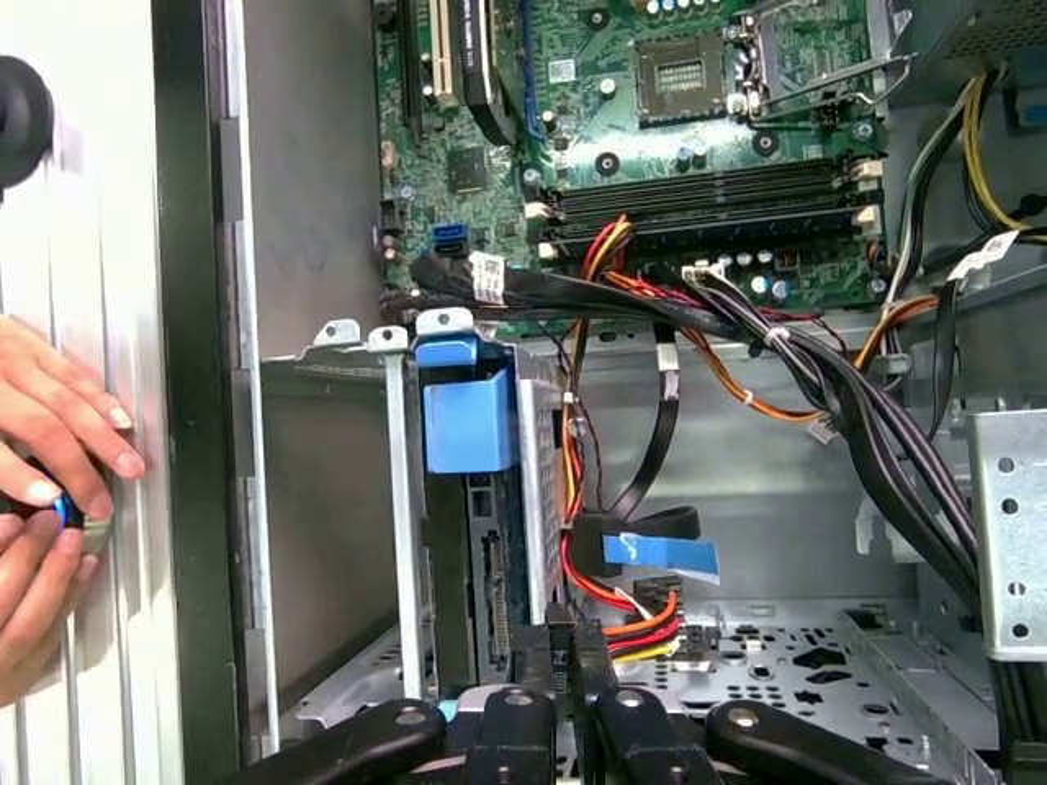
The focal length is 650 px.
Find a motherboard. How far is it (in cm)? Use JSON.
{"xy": [714, 121], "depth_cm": 31.1}
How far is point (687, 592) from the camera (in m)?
0.327
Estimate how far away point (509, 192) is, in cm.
33.1
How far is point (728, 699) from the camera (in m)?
0.239
